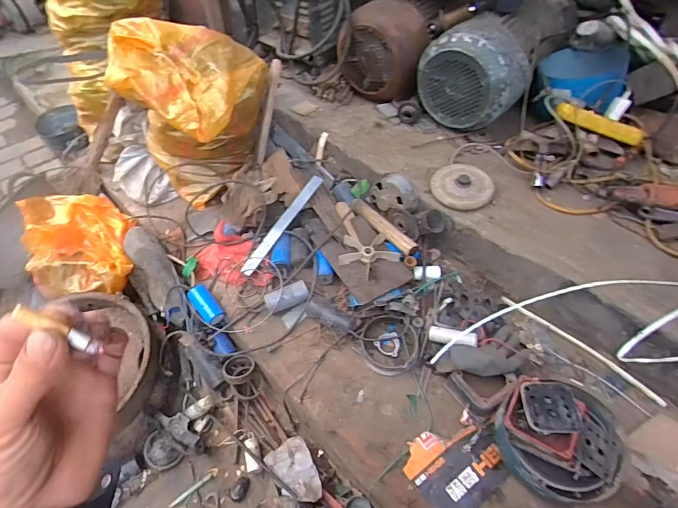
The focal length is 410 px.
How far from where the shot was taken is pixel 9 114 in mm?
1987

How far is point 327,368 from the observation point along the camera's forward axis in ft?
3.005

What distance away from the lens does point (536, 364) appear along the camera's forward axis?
885 mm

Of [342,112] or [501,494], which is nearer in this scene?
[501,494]

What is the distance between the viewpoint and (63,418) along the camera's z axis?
0.251 metres

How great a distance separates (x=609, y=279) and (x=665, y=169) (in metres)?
0.446

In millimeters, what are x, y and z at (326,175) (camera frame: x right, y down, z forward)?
(-40, -232, 1217)

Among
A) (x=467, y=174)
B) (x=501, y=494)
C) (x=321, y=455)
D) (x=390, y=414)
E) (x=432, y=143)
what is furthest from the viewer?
(x=432, y=143)

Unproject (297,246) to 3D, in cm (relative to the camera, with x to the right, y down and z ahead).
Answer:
(-11.2, -2.1, 107.6)

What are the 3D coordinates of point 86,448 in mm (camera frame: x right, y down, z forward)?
(-163, 125, 250)

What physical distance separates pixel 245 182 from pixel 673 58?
1111 millimetres

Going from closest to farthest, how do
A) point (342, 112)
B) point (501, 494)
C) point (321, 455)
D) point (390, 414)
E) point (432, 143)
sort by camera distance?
point (501, 494) → point (390, 414) → point (321, 455) → point (432, 143) → point (342, 112)

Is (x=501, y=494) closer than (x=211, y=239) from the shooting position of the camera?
Yes

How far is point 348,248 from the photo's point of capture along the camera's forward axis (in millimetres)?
1048

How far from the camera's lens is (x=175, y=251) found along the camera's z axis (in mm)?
1139

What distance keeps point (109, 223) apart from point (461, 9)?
1.130 m

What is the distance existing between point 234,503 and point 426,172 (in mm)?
911

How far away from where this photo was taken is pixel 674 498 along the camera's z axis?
74.9 centimetres

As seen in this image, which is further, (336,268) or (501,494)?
(336,268)

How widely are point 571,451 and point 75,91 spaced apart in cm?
160.6

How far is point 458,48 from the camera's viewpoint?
1.048 metres

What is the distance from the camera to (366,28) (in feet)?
3.798

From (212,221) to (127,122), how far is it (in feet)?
1.424
